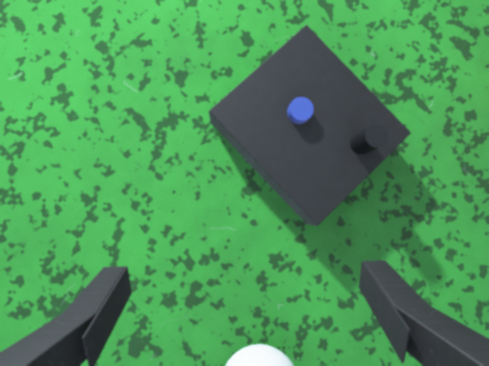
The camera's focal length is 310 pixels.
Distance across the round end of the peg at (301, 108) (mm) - 16 millimeters
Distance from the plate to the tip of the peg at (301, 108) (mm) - 8 millimeters
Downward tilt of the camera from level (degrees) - 84°
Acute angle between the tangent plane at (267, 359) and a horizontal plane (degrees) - 68°
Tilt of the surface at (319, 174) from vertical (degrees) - 90°
